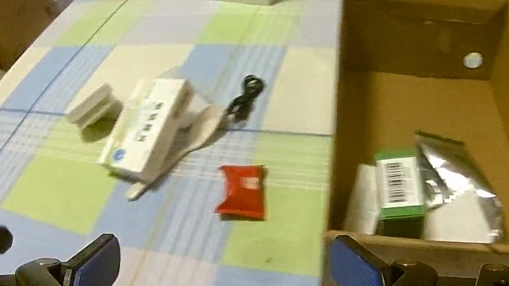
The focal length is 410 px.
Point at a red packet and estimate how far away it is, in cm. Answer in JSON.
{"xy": [242, 192], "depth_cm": 39.4}
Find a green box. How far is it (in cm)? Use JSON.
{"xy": [399, 192], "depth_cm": 24.1}
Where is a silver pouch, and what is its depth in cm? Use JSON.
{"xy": [458, 186], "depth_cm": 31.3}
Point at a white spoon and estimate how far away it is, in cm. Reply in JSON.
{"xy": [196, 130], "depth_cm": 48.0}
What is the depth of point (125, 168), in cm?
42.5
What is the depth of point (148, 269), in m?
0.37
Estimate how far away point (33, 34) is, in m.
1.39
